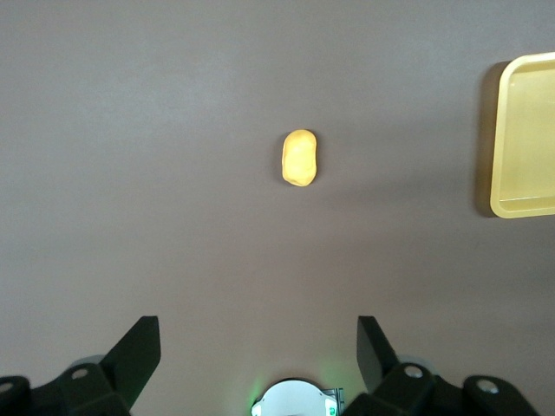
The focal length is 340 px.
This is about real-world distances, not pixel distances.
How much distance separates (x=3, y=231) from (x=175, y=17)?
515 millimetres

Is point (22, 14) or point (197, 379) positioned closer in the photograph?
point (22, 14)

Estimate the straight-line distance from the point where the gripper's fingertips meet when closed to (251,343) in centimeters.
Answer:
56.6

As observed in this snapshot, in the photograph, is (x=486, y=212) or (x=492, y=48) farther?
(x=486, y=212)

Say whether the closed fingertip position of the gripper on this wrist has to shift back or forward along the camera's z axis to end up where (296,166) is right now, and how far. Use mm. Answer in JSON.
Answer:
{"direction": "forward", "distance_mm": 377}

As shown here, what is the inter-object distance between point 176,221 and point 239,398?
0.417 meters

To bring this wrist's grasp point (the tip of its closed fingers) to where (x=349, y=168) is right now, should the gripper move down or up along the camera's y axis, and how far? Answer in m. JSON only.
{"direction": "up", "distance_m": 0.137}

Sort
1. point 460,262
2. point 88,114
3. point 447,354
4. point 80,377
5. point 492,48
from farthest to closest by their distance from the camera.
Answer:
point 447,354 > point 460,262 > point 88,114 > point 492,48 > point 80,377

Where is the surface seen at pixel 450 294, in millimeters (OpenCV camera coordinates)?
(327, 159, 641)

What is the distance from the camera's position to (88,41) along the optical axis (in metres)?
0.541

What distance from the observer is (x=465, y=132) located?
0.560 m

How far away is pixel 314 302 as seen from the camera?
0.658 m

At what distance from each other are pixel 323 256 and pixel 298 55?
1.153 ft

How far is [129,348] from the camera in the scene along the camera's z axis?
0.122 metres

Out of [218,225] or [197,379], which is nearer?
[218,225]

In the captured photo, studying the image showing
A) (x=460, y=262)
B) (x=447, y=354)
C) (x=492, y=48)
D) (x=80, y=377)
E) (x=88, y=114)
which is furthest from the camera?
(x=447, y=354)

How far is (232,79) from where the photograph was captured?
1.806ft

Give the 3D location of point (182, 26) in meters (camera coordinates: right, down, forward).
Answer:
(-0.155, -0.295, 0.530)

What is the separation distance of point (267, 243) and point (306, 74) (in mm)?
300

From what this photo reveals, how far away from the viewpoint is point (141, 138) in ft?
1.907

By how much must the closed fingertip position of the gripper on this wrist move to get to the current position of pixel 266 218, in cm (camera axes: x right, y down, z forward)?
(-1.4, -4.9, 45.1)

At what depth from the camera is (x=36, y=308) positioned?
0.683m

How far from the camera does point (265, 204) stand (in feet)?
1.993

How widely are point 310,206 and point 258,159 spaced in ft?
0.412

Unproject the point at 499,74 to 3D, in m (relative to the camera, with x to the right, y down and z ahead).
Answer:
(0.352, -0.221, 0.534)

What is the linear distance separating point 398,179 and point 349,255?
16.2 cm

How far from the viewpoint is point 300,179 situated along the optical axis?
55.3 cm
